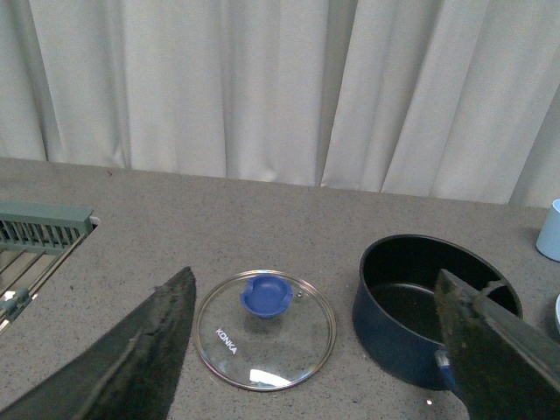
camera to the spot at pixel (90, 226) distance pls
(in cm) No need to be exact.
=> 59 centimetres from the camera.
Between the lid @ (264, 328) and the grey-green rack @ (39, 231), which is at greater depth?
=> It would be the grey-green rack.
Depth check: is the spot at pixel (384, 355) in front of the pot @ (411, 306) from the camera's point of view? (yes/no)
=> yes
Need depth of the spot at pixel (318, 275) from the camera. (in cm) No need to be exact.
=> About 50 centimetres.
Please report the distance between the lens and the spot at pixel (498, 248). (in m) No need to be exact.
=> 0.59 metres or so.
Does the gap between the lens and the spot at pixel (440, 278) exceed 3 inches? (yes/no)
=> yes
